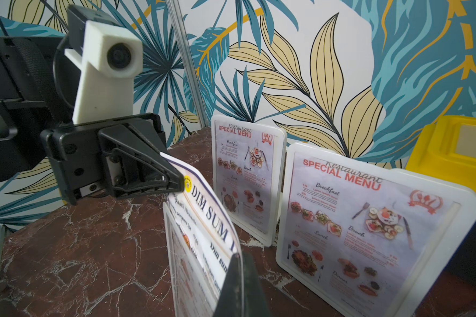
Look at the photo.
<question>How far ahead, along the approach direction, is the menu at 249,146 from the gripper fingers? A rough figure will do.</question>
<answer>0.24 m</answer>
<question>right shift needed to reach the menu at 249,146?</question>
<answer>Yes</answer>
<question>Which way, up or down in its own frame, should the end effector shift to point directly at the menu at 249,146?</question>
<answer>Down</answer>
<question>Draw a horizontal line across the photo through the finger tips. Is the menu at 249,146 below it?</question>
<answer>No</answer>
